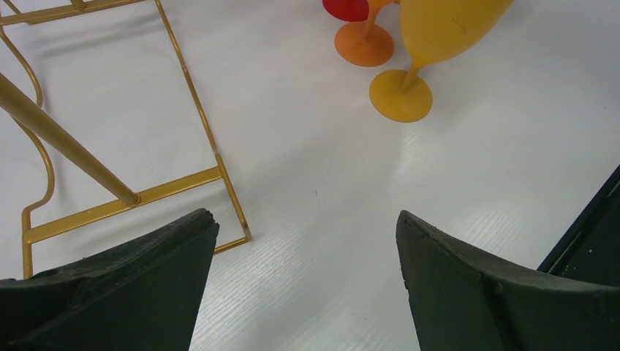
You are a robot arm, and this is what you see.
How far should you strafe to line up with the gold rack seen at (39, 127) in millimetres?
left: 125 mm
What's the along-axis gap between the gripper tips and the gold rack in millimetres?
29 mm
